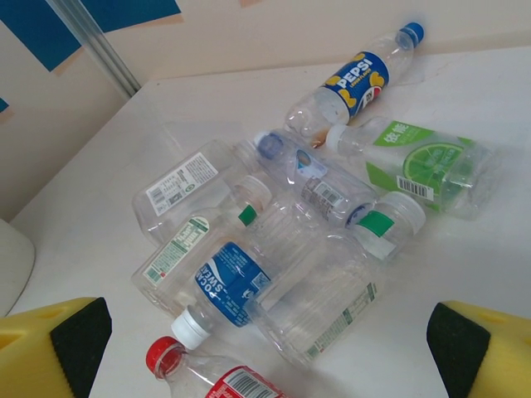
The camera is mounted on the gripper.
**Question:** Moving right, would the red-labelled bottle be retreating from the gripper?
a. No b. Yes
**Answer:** a

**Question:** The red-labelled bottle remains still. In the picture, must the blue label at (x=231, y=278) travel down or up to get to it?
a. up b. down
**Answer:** b

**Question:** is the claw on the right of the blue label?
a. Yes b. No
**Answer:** a

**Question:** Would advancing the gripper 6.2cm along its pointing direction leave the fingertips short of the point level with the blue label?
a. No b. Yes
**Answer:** b

